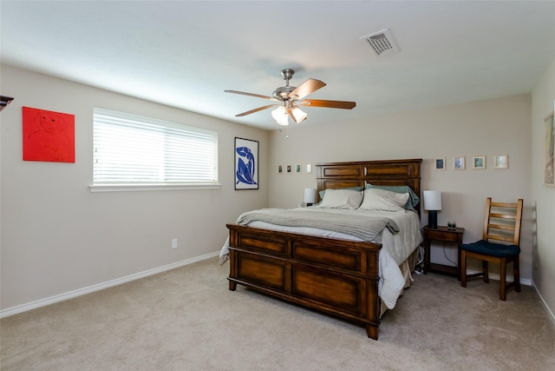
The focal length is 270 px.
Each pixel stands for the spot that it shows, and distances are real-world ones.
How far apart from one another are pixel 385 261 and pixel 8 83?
371 centimetres

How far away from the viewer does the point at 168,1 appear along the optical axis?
64.3 inches

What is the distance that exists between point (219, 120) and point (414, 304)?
12.3ft

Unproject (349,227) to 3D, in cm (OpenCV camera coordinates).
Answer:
(62, 36, 235)

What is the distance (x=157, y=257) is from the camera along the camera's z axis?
3721mm

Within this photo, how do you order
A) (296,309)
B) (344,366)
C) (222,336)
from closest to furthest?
(344,366)
(222,336)
(296,309)

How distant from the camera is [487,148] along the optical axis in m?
3.50

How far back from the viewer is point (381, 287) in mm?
2162

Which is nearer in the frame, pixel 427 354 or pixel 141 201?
pixel 427 354

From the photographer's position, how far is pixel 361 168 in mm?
4359

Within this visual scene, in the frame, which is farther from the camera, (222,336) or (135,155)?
(135,155)

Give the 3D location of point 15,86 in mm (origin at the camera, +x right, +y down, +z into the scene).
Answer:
(-2454, -925, 2555)

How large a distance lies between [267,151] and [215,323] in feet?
12.3

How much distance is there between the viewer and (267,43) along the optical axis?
210 cm

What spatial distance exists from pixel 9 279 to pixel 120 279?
1.01 meters

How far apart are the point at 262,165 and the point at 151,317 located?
350 centimetres

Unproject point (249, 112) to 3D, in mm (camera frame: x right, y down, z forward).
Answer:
(-303, -782, 2932)

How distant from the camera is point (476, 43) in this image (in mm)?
2111

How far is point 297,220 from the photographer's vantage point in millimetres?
2682

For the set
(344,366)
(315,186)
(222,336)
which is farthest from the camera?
(315,186)

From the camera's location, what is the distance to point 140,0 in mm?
1626

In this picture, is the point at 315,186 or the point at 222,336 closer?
the point at 222,336

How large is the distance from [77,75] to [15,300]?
7.33ft
